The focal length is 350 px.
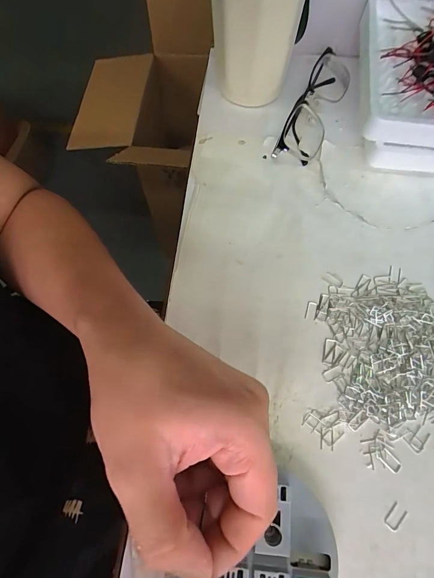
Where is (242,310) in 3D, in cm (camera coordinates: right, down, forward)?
(2.1, 1.7, 28.1)

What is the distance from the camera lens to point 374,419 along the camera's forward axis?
0.827 feet

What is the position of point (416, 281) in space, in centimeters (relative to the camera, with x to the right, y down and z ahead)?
(16.8, -0.6, 29.5)

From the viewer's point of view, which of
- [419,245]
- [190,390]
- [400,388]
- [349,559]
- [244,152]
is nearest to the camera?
[190,390]

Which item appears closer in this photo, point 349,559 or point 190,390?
point 190,390

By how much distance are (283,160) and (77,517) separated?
0.402 metres

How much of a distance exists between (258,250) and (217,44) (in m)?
0.201

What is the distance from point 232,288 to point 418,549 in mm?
215

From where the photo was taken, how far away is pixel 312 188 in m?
0.325

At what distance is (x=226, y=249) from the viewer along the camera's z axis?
306 millimetres

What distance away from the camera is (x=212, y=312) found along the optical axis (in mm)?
279

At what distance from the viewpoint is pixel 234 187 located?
0.335 m

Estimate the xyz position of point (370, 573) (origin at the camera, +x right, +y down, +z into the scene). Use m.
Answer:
(0.096, 0.179, 0.220)

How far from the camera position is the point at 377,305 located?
0.928 feet

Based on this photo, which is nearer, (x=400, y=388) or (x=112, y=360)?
(x=112, y=360)

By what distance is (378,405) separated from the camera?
0.255 metres

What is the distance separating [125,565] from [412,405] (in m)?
0.220

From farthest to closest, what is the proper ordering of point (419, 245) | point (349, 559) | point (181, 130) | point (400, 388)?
point (181, 130)
point (419, 245)
point (400, 388)
point (349, 559)

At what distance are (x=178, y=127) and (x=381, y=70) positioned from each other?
66.1cm

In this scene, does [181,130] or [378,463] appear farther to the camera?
[181,130]

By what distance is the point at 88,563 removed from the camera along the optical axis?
34.1cm

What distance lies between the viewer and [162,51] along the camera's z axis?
31.77 inches
